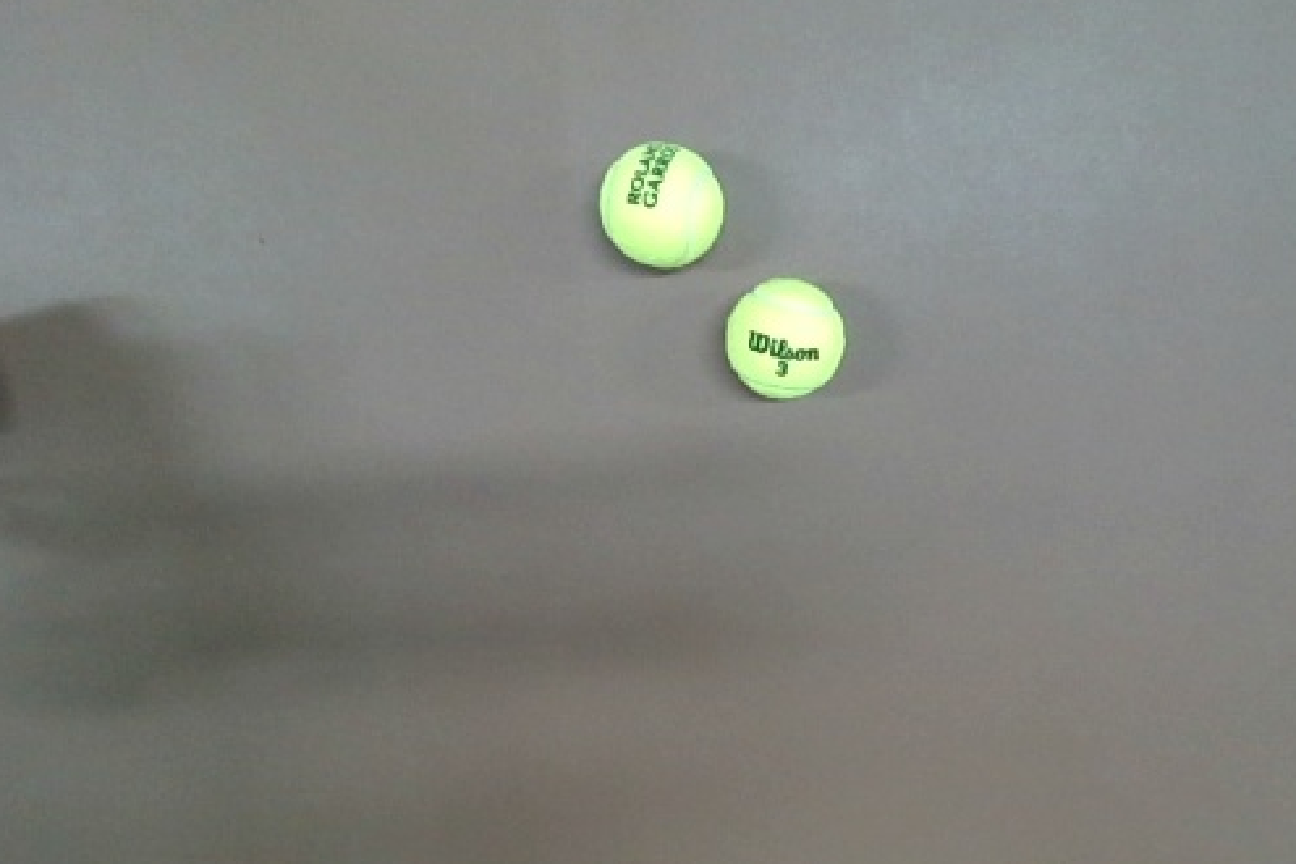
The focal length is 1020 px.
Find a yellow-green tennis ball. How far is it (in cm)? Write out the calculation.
Pixel: (661, 192)
Edges: (662, 142), (662, 268)
Size in the image = 268 - 142 = 126 px
Physical size ≈ 6.5 cm
Depth = focal length * physical size / size in the image = 1020 * 6.5 / 126 = 52.6 cm
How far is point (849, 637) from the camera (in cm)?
66.2
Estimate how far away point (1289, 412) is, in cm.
62.6
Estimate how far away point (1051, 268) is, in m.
0.606
